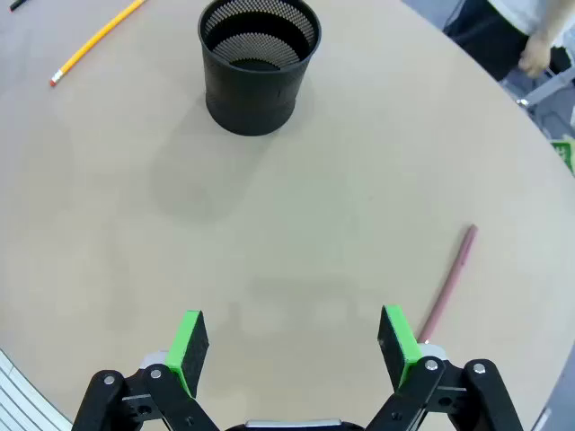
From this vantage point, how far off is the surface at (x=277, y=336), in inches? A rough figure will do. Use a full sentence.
The surface at (x=277, y=336) sits 10 in from the camera.
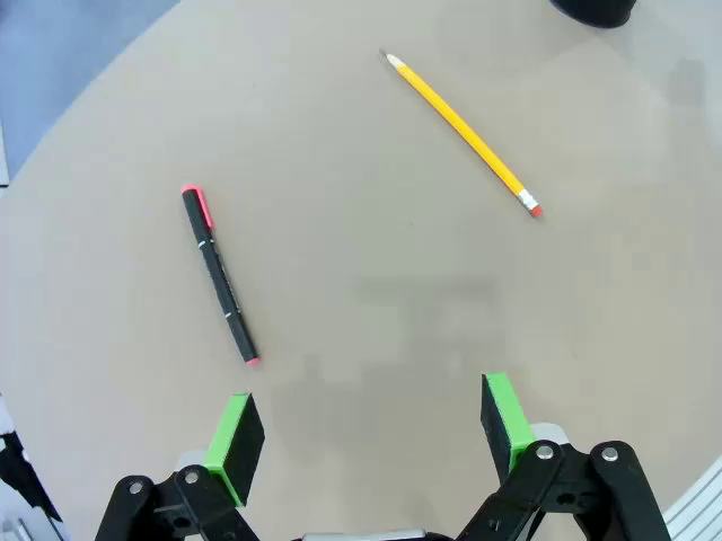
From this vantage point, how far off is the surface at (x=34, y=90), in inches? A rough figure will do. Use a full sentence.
The surface at (x=34, y=90) sits 13 in from the camera.
